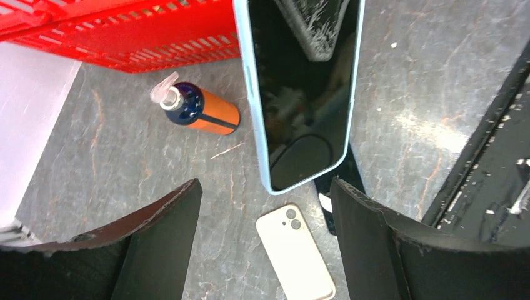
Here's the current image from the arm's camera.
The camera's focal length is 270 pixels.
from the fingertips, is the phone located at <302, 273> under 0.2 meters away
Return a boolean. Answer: false
